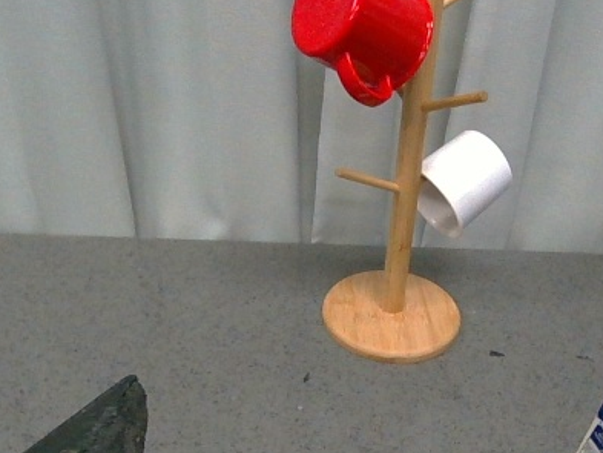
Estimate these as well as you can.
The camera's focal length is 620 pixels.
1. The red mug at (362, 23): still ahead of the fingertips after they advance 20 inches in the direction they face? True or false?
false
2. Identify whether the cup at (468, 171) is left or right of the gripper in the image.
right
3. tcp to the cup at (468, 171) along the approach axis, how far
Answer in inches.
about 16.0 inches
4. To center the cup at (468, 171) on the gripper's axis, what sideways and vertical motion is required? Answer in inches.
3.8 inches right and 4.1 inches down
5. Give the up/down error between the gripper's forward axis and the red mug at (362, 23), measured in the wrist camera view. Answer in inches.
0.8 inches up
